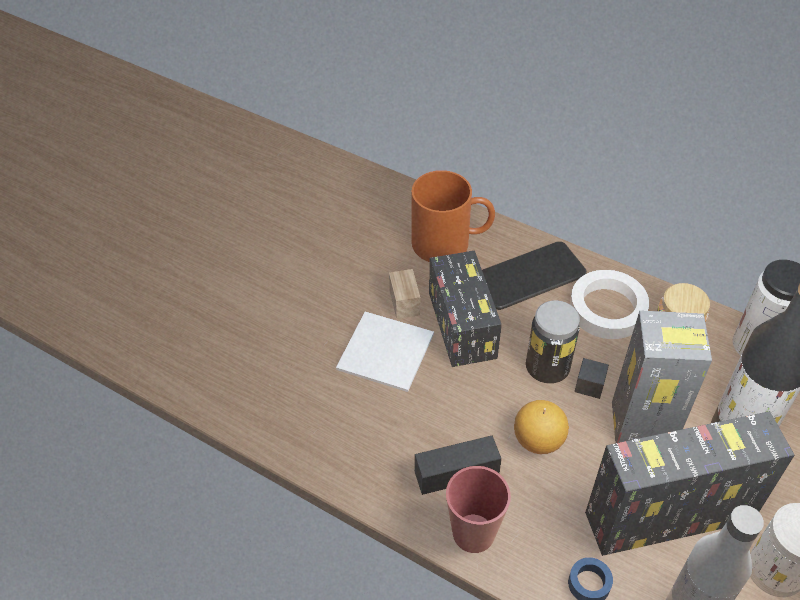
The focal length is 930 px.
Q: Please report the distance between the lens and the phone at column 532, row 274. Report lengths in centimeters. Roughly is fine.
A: 138 centimeters
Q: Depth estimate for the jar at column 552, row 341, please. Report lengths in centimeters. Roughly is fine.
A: 119 centimeters
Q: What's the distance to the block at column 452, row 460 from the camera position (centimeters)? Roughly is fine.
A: 114 centimeters
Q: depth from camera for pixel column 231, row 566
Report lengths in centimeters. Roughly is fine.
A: 182 centimeters
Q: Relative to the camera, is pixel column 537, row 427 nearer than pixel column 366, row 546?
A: yes
